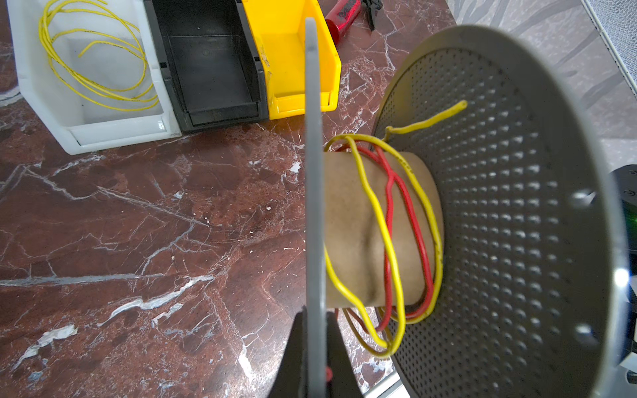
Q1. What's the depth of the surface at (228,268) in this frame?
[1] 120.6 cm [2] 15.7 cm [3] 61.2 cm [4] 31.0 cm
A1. 4

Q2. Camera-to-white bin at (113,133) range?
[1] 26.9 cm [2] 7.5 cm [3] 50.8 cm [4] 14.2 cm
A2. 1

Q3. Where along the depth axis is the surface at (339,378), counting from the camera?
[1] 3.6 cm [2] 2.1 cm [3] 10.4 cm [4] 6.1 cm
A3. 4

